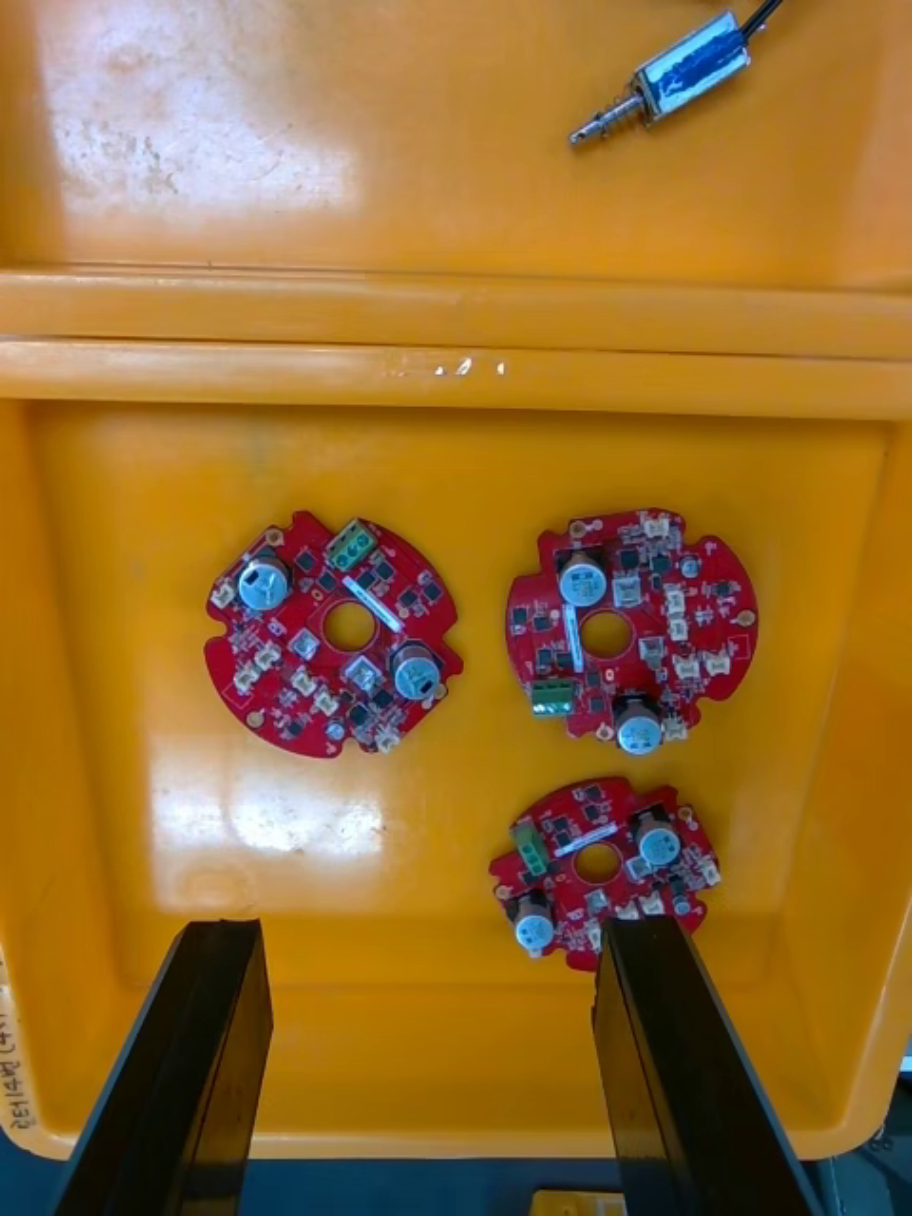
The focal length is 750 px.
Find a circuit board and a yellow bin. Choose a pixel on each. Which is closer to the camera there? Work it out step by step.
Circuit board: pixel (274, 660), depth ≈ 27.3 cm
Yellow bin: pixel (209, 276), depth ≈ 18.4 cm
Depths: 18.4 < 27.3
Closer to the camera: yellow bin
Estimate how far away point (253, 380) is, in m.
0.19
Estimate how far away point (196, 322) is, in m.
0.18
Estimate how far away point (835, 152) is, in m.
0.23
